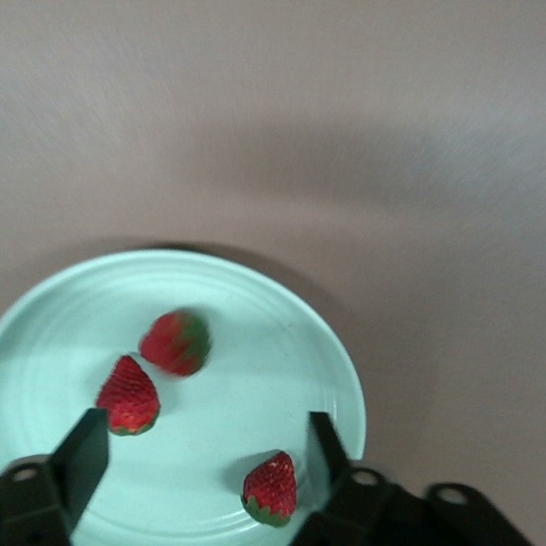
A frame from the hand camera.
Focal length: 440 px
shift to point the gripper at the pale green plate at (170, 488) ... 2.8 cm left, 6.8 cm down
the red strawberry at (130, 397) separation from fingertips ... 6.5 cm
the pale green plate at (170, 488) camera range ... 25.6 cm
